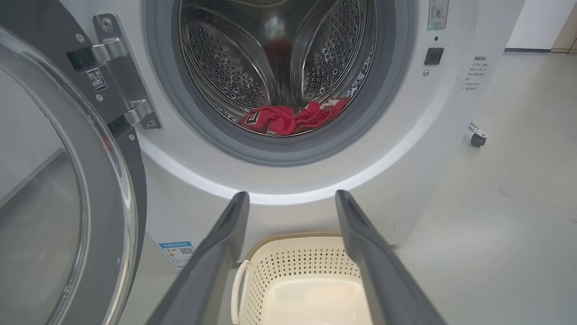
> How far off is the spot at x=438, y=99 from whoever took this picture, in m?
0.297 m
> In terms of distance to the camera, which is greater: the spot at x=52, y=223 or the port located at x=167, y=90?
the port located at x=167, y=90
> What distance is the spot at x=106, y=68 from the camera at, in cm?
20.9 cm
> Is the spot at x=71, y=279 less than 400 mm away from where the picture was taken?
yes
